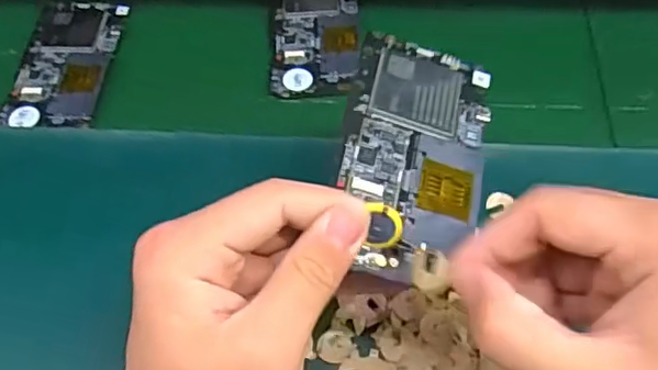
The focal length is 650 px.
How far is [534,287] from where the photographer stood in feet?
0.84

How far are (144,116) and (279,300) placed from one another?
25.7cm

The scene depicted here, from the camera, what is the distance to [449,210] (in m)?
0.28

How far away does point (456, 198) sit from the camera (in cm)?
28.3

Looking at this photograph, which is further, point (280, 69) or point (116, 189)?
point (280, 69)

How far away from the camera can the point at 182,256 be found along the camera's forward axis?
0.23 meters

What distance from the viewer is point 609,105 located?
42.2 centimetres

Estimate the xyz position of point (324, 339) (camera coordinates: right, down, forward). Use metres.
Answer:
(-0.002, 0.079, 0.336)

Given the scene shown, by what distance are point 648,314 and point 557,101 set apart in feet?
0.81

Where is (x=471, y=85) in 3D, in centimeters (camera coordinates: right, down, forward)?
(7.1, -4.9, 32.0)

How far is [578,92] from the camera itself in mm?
429

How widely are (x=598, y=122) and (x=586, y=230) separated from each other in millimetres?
221

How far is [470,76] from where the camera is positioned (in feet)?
1.06

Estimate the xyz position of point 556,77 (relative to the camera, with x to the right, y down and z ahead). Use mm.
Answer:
(154, -73, 439)

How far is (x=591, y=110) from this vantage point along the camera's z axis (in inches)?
16.52

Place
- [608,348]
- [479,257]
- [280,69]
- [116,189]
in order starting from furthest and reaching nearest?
[280,69] > [116,189] > [479,257] > [608,348]

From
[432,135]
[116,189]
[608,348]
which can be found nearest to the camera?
[608,348]

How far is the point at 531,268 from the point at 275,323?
4.01 inches

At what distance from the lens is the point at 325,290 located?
239 mm

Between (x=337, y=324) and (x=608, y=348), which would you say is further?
(x=337, y=324)

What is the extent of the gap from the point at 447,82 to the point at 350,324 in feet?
0.44

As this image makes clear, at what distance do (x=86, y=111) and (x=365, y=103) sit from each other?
8.87 inches

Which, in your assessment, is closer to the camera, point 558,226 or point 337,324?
point 558,226
